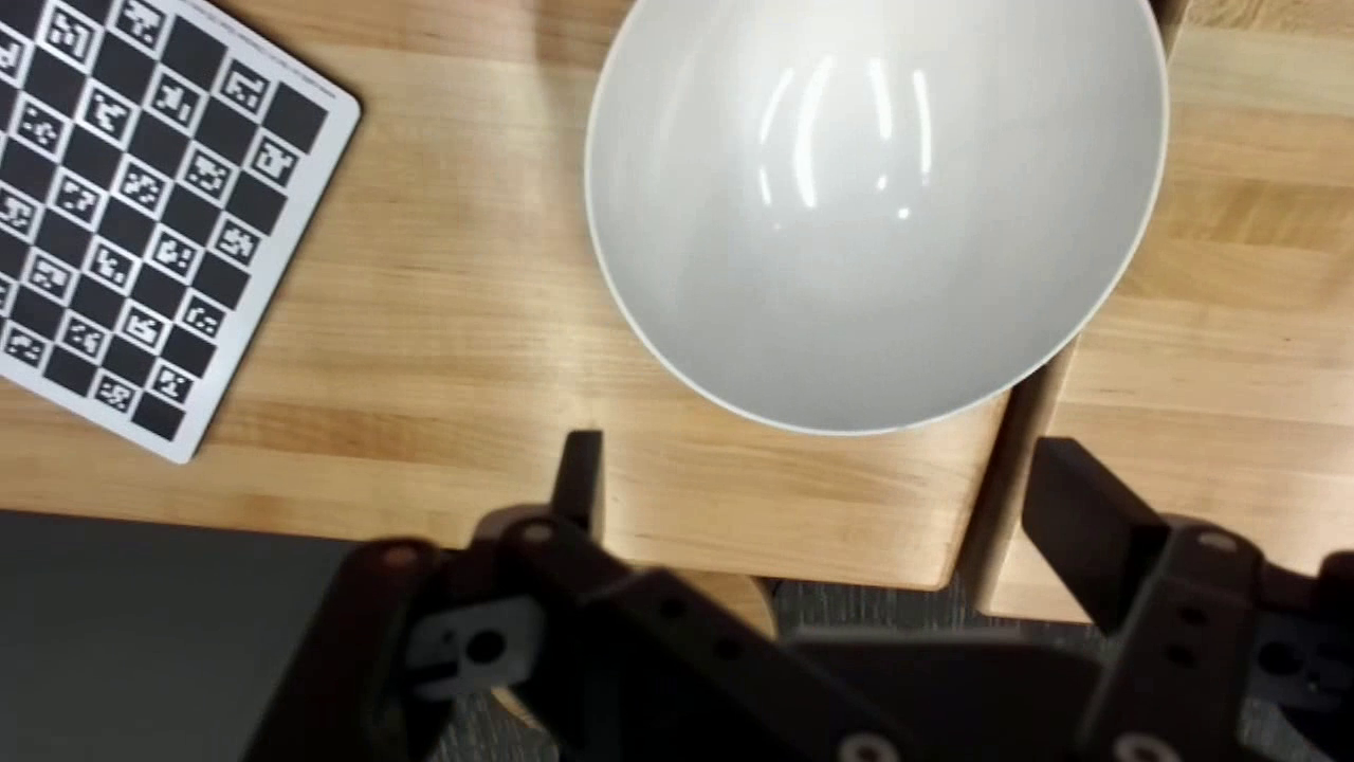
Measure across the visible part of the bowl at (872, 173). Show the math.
Actual size ≈ 17.5 cm
Opposite edges: (588, 216), (1149, 216)
Size in the image = 1149 - 588 = 561 px
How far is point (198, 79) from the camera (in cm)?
28.9
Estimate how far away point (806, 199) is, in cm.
30.2
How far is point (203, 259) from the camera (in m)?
0.320
